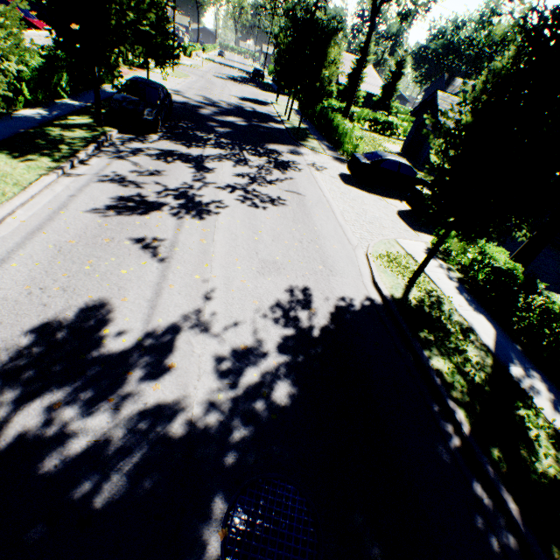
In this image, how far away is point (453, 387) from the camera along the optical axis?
5301 millimetres

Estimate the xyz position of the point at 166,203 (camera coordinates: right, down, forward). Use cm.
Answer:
(-332, -224, 820)

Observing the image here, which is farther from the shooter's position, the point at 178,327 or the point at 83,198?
the point at 83,198

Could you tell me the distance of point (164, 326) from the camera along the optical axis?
4863mm

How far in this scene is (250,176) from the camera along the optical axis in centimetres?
1170

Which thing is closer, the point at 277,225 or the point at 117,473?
the point at 117,473

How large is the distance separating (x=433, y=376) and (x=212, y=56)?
92.6 meters

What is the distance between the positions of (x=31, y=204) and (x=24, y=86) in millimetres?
7476

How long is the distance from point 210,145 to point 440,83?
8135 cm

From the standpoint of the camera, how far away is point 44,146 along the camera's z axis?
346 inches

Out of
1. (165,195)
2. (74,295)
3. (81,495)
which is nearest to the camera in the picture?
(81,495)

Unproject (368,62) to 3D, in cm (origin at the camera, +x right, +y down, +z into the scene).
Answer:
(1410, -3453, 4447)

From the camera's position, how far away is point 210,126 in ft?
54.0

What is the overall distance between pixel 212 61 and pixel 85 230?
6792cm

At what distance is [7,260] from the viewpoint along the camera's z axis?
5.10 metres

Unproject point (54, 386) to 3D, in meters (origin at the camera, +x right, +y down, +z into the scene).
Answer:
(-2.98, 1.41, 3.70)

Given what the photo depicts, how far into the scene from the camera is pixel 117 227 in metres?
6.75

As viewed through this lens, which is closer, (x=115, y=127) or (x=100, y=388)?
(x=100, y=388)

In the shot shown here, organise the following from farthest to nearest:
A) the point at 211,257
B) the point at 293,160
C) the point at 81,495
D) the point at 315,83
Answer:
the point at 315,83
the point at 293,160
the point at 211,257
the point at 81,495

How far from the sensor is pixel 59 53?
39.9ft

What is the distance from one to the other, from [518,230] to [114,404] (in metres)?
7.34

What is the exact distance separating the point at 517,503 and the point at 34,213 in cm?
1040

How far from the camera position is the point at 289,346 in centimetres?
524
